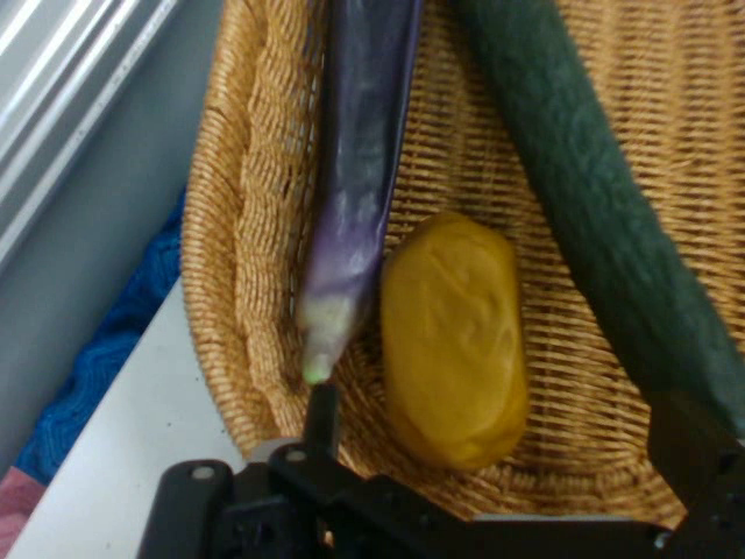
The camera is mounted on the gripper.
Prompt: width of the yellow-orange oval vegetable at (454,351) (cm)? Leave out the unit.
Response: 5.0

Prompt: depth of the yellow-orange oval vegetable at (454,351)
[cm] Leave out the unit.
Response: 24.4

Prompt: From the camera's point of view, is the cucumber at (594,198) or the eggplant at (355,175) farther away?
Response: eggplant

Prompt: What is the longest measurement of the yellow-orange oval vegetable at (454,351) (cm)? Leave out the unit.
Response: 9.5

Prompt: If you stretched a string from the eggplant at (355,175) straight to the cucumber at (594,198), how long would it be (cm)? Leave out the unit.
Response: 9.1

